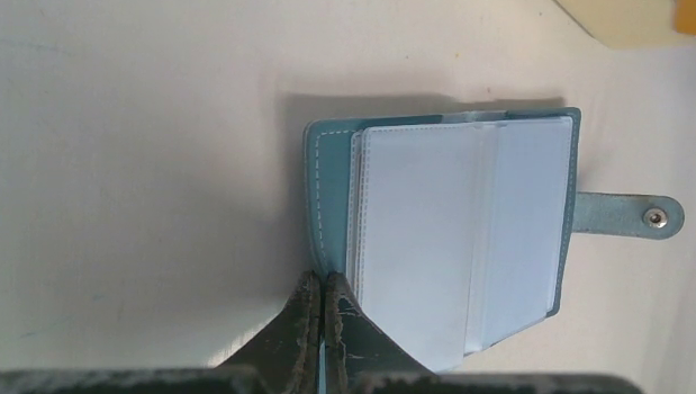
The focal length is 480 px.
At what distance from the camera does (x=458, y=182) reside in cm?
17.3

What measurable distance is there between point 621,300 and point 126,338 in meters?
0.313

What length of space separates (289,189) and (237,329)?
1.71 inches

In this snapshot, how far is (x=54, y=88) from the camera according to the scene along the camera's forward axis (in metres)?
0.101

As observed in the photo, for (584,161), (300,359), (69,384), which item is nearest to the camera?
(69,384)

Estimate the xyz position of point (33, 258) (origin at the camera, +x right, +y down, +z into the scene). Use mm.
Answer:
(-69, 13, 102)

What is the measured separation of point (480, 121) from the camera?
17.9 cm

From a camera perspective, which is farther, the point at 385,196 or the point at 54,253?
the point at 385,196

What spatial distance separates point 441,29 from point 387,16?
0.026 m

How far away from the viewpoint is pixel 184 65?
11.9cm

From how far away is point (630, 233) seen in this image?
0.229 meters

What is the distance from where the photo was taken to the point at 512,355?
241mm

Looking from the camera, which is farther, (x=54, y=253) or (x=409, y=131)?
(x=409, y=131)

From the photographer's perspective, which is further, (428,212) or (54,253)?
(428,212)

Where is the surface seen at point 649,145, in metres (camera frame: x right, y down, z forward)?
(0.187, -0.031, 0.309)

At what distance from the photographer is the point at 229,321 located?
0.444 feet

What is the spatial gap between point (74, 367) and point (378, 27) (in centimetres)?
12.9

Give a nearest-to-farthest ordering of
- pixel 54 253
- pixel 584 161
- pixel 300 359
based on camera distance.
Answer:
pixel 300 359 → pixel 54 253 → pixel 584 161

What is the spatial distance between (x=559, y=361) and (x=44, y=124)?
0.277 meters

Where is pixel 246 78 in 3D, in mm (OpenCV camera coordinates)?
(-27, -31, 130)

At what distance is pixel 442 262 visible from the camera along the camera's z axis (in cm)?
17.5

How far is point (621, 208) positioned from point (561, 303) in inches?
2.56

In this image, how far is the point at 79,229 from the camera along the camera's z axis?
0.352ft
